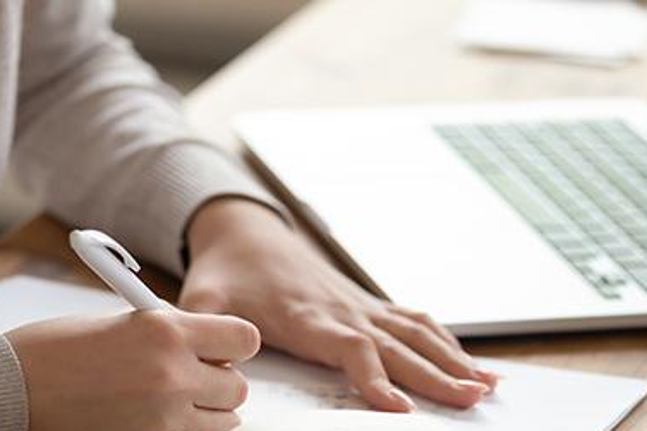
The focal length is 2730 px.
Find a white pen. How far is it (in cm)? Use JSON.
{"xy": [114, 267], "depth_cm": 111.9}
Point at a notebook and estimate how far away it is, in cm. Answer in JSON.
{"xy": [290, 383], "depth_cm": 119.1}
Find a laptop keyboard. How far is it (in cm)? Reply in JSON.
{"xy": [622, 210], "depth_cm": 136.6}
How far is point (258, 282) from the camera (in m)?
1.245
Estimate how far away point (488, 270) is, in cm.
128.1
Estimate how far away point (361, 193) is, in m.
1.373
